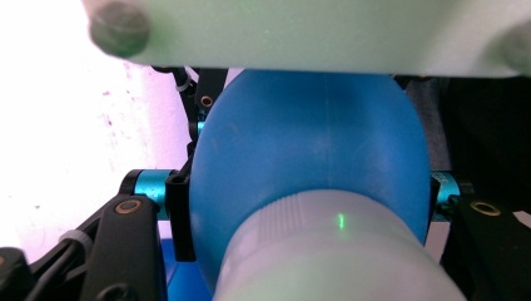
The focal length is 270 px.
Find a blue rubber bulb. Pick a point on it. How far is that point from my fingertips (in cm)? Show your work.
Where the fingertips would meet: at (288, 168), depth ≈ 11.4 cm
Blue rubber bulb: at (307, 131), depth ≈ 7.3 cm
Ahead = object depth - fingertip depth = 7.3 - 11.4 = -4.1 cm
Right of the fingertips ≈ 0.2 cm
Down from the fingertips ≈ -1.3 cm
Distance = sqrt(ahead^2 + right^2 + down^2) = sqrt((-4.1)^2 + 0.2^2 + (-1.3)^2) = 4.3 cm
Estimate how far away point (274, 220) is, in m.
0.07
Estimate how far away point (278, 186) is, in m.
0.07
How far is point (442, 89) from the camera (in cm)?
32.4
